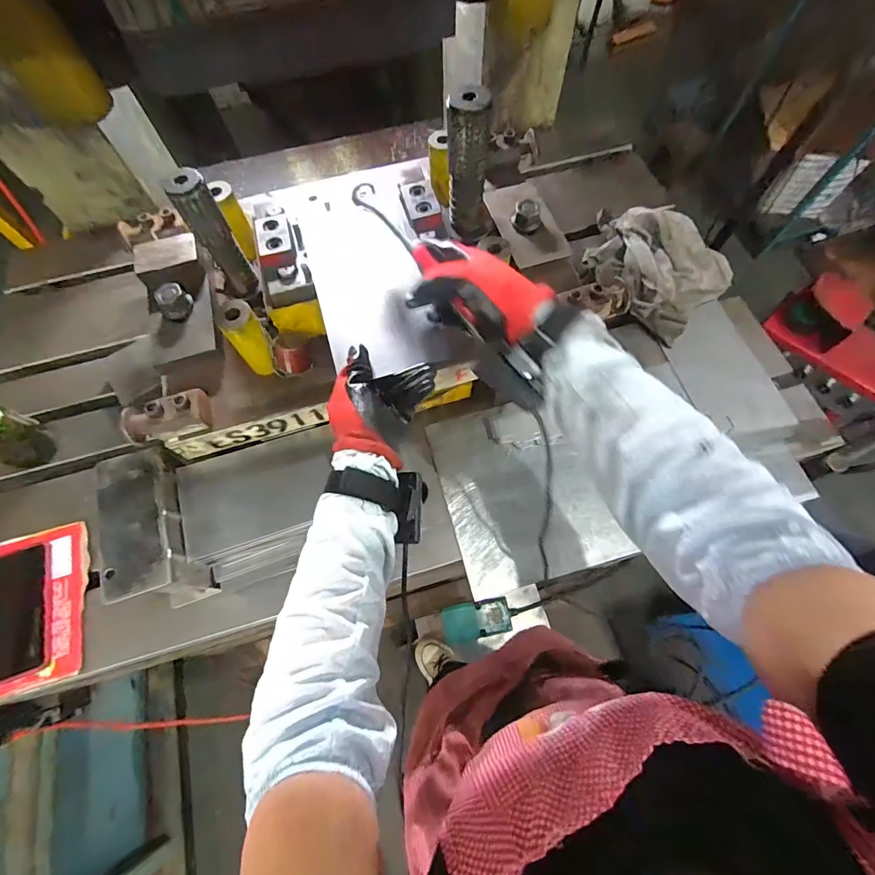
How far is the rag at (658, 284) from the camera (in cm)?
72.0
